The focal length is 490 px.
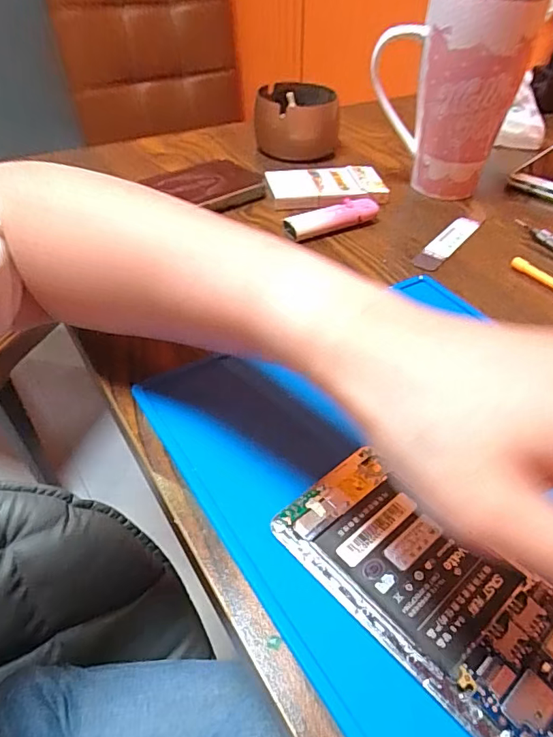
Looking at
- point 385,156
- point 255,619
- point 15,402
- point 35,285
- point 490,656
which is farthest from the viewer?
point 15,402

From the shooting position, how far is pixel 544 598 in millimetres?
178

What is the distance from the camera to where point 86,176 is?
252mm

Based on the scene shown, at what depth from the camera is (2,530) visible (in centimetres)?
44.9

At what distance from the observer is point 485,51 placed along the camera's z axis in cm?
38.2

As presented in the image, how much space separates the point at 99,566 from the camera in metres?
0.47

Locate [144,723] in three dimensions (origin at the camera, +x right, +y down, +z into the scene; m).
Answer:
(-0.098, 0.264, 0.341)

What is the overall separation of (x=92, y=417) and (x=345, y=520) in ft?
4.61

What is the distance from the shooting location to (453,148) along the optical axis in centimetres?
44.1

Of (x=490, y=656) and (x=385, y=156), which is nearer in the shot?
(x=490, y=656)

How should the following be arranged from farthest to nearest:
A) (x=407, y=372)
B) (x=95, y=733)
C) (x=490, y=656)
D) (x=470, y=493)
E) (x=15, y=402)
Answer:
(x=15, y=402)
(x=95, y=733)
(x=490, y=656)
(x=407, y=372)
(x=470, y=493)

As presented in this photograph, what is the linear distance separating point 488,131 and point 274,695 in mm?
451

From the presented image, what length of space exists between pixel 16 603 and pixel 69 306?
1.112 ft

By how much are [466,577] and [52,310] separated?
9.75 inches

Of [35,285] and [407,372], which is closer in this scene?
[407,372]

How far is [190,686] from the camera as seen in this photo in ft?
1.21

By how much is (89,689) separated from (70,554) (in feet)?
0.44

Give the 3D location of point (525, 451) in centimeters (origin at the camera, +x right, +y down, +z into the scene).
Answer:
(6.2, 2.1, 11.6)

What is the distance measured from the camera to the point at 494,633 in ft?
0.55

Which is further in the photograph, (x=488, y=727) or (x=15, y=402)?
(x=15, y=402)

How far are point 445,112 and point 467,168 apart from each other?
5.3 cm

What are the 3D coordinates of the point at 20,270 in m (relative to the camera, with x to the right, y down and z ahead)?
(-0.124, -0.046, 0.255)

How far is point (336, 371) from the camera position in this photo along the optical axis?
0.498 ft
